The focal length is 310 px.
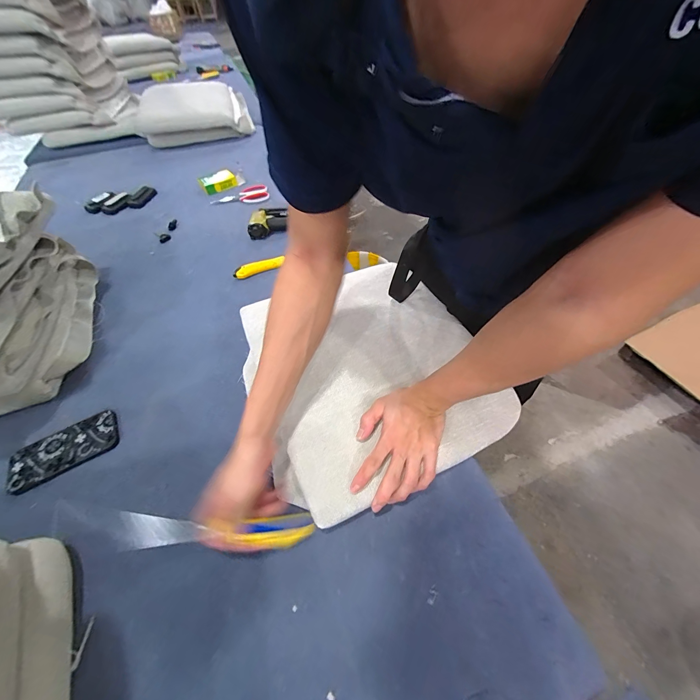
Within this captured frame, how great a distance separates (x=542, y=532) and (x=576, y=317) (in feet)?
3.828

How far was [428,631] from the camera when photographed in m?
0.370

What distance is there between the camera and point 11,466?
517 mm

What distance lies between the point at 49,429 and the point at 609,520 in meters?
1.618

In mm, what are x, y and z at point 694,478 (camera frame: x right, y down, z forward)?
(1304, 487, 1174)

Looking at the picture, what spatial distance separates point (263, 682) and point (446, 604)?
230 millimetres

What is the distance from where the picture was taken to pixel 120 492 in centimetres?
47.7

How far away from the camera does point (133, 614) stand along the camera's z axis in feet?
1.295

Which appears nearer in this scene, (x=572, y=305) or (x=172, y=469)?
(x=572, y=305)

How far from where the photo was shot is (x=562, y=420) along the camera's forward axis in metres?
1.303

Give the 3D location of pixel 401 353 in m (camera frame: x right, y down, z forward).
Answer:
(0.091, 0.007, 0.551)

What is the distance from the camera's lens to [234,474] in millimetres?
386

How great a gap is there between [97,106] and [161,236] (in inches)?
40.25

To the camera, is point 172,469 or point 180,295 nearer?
point 172,469

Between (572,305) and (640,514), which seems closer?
(572,305)

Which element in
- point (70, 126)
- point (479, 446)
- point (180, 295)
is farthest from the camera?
point (70, 126)

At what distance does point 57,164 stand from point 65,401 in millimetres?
1319

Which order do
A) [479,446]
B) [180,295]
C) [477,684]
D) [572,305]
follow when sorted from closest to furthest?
[572,305] → [477,684] → [479,446] → [180,295]

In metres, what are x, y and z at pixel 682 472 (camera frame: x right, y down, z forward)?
(1.274, 0.469, 1.186)

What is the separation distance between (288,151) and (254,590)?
0.516 metres

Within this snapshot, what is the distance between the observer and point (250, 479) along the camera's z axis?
39.3cm

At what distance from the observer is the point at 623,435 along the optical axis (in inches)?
49.37

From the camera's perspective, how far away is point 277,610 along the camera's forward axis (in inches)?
15.38
